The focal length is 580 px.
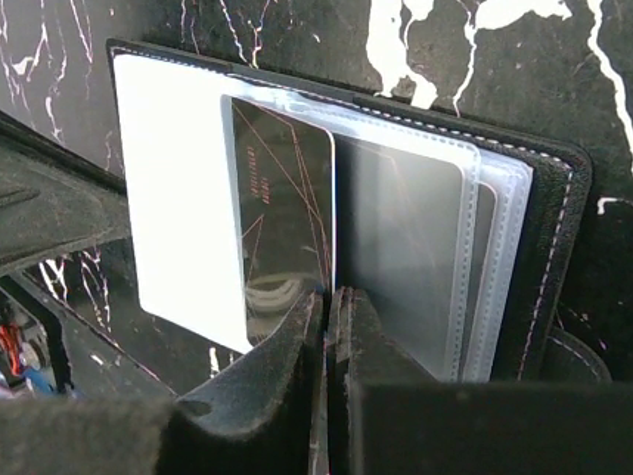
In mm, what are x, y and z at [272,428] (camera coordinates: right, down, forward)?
(-5, 20, 61)

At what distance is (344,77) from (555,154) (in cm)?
5.6

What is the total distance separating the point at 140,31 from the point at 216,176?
5.9cm

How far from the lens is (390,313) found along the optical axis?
0.15 meters

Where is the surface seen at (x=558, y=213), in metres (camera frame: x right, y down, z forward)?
(0.048, -0.005, 0.112)

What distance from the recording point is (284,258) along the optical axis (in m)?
0.17

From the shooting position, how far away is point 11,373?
0.43 meters

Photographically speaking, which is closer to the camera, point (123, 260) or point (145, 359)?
point (123, 260)

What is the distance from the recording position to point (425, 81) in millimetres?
128

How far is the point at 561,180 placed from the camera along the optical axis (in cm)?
11.0

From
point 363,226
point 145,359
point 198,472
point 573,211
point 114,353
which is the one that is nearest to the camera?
point 198,472

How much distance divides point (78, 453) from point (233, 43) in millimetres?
149

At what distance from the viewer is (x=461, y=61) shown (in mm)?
121

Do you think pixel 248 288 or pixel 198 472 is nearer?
pixel 198 472

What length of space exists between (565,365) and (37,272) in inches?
11.69

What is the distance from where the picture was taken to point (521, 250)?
11.9 centimetres

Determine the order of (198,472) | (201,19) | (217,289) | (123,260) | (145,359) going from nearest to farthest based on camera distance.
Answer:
1. (198,472)
2. (201,19)
3. (217,289)
4. (123,260)
5. (145,359)

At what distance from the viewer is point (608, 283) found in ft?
0.38

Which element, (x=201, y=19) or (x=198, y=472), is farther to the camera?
(x=201, y=19)

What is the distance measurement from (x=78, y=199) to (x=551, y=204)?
0.517ft

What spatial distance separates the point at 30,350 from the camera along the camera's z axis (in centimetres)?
37.5

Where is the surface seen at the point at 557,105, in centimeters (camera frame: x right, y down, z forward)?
(4.7, -2.6, 11.0)

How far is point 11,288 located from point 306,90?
300 mm
